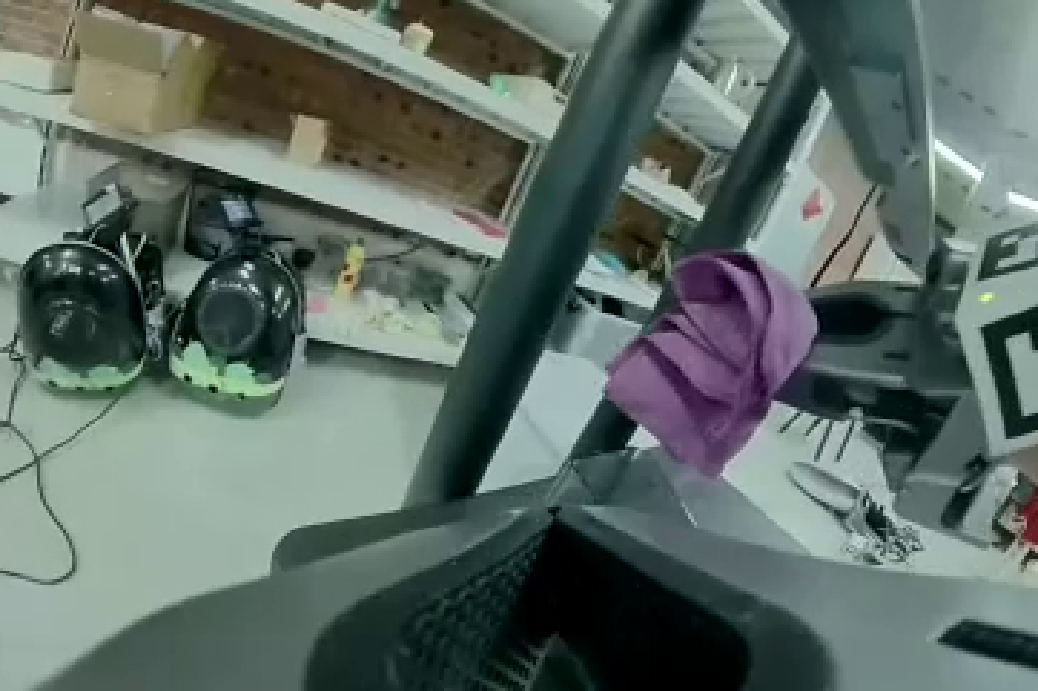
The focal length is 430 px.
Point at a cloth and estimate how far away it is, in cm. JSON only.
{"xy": [715, 354], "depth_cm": 19.7}
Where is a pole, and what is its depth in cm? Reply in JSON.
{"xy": [606, 153], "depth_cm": 23.3}
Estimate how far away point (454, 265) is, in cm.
203.8
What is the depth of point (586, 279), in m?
1.63
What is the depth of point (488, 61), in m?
1.73
